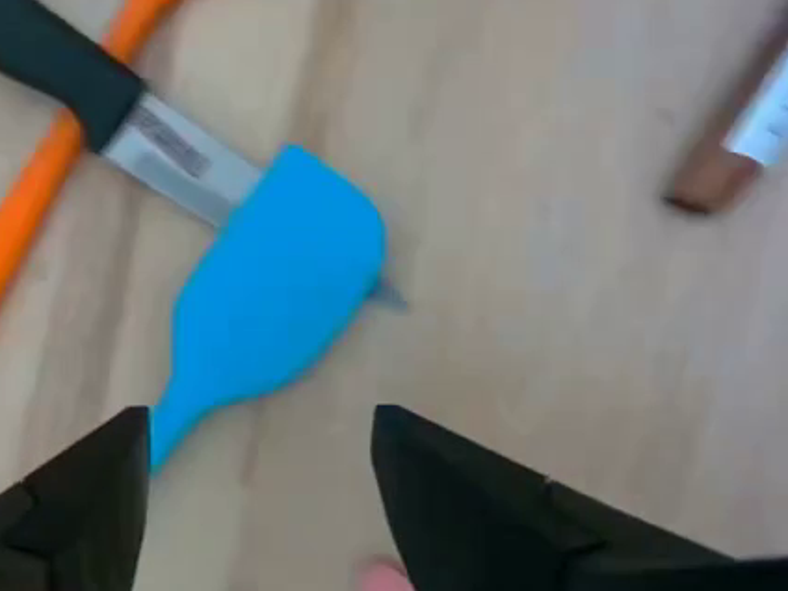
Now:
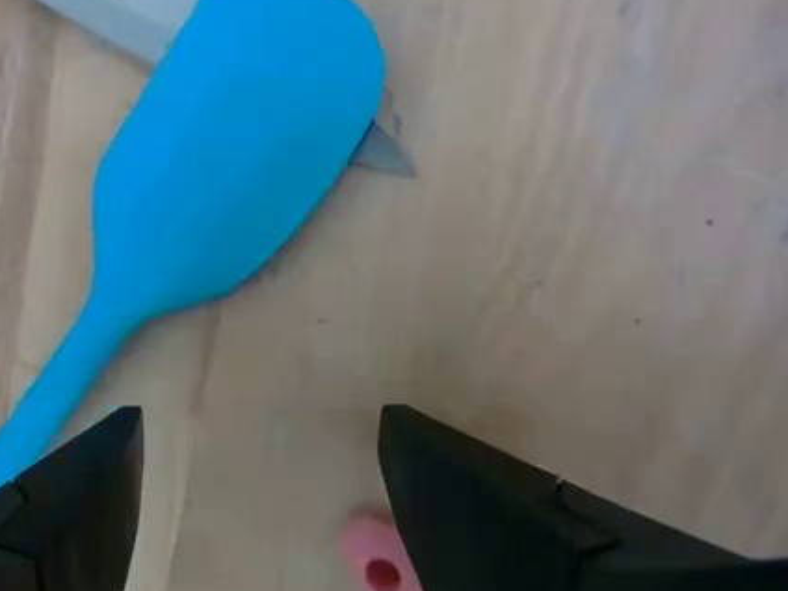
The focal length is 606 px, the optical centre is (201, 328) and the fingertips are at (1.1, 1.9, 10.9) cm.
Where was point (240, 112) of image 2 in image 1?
[286, 265]
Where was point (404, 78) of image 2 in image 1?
[399, 243]
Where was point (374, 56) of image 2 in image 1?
[376, 226]
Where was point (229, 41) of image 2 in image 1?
[279, 217]
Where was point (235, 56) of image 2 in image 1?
[283, 227]
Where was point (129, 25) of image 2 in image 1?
[203, 198]
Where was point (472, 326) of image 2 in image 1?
[454, 416]
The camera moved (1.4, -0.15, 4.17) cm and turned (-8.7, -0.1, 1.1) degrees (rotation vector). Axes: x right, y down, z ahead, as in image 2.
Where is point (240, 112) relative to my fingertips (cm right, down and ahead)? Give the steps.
Match in image 1: (286, 265)
Lens distortion: small
With the camera's turn undone = (286, 265) rotated by (8.7, 0.1, -1.1) degrees = (287, 168)
Disparity in y = 168 - 112 = 56 px
Pixels from centre = 168 - 328 = -160 px
Depth = (focal length * move down - pixels from centre * move ahead) / disparity = (606 * (-0.15) - (-160) * 4.17) / 56 = (-90.9 - (-667.2)) / 56 = 576.3 / 56 = 10.3 cm
Right of the camera = (x - centre x) * depth / focal length = (240 - 201) * 10.3 / 606 = 0.7 cm
Down from the camera = (y - centre y) * depth / focal length = (112 - 328) * 10.3 / 606 = -3.7 cm
Offset = (right, down, depth) - fingertips = (0.7, -3.7, 10.3) - (1.1, 1.9, 10.9) = (-0.4, -5.6, -0.6) cm
Is that point where the fingertips would close? no
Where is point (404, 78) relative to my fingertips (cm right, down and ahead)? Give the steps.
Match in image 1: (399, 243)
Lens distortion: small
With the camera's turn undone = (399, 243) rotated by (8.7, 0.1, -1.1) degrees = (404, 142)
Disparity in y = 142 - 78 = 64 px
Pixels from centre = 142 - 328 = -186 px
Depth = (focal length * move down - pixels from centre * move ahead) / disparity = (606 * (-0.15) - (-186) * 4.17) / 64 = (-90.9 - (-775.62)) / 64 = 684.72 / 64 = 10.7 cm
Right of the camera = (x - centre x) * depth / focal length = (404 - 201) * 10.7 / 606 = 3.6 cm
Down from the camera = (y - centre y) * depth / focal length = (78 - 328) * 10.7 / 606 = -4.4 cm
Offset = (right, down, depth) - fingertips = (3.6, -4.4, 10.7) - (1.1, 1.9, 10.9) = (2.5, -6.3, -0.2) cm
Is that point where the fingertips would close? no
